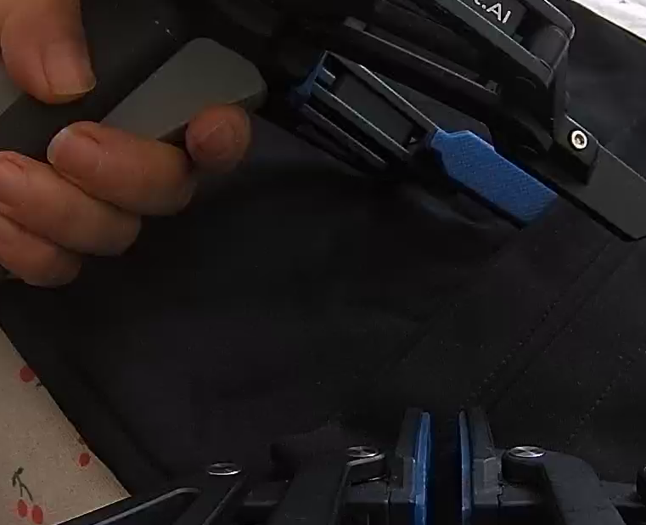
Nearer to camera: the surface at x=625, y=47, or the surface at x=53, y=51? surface at x=53, y=51
What's the camera depth reading for the surface at x=26, y=106 (cm)? 14.7
How much more remote from the camera is the surface at x=615, y=262 than the surface at x=307, y=70 (cm)? 2.5
Ranking the surface at x=412, y=174 and the surface at x=495, y=133 by distance from the camera, which comes out farther? surface at x=412, y=174
